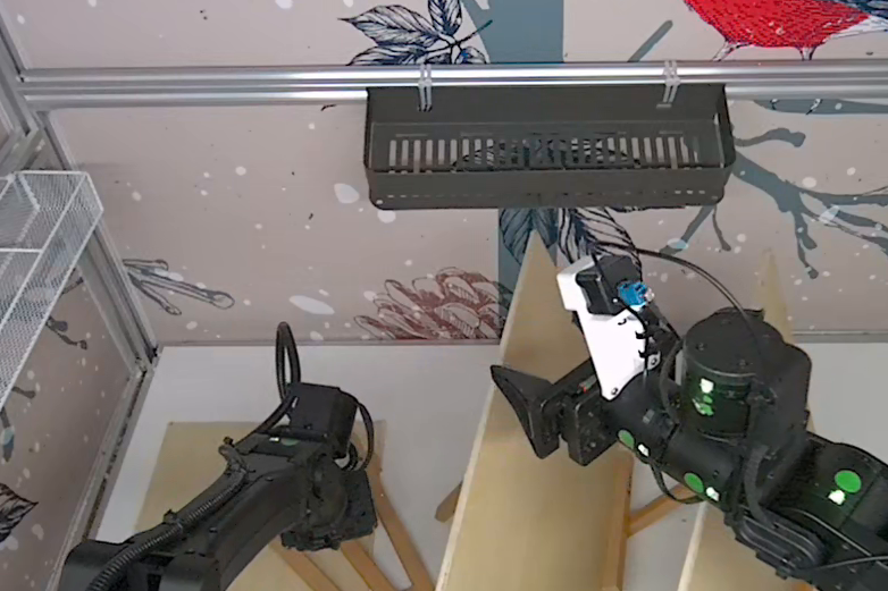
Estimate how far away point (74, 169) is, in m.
1.035
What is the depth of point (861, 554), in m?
0.458
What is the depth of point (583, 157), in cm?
106.8
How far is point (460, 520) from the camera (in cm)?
66.4
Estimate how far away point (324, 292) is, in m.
1.219
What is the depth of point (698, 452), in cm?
52.7
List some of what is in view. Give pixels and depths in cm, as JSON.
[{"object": "black hanging basket", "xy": [420, 153], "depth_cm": 94.9}]
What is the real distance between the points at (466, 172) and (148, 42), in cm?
39.1
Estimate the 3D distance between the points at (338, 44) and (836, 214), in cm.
68.0
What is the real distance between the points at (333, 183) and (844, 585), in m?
0.830
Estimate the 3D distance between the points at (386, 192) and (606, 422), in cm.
47.8
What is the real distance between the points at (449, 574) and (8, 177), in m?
0.681
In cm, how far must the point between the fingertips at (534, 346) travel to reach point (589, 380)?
10.1
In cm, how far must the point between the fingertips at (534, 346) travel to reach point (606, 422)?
10.8
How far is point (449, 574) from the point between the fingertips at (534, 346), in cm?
19.0
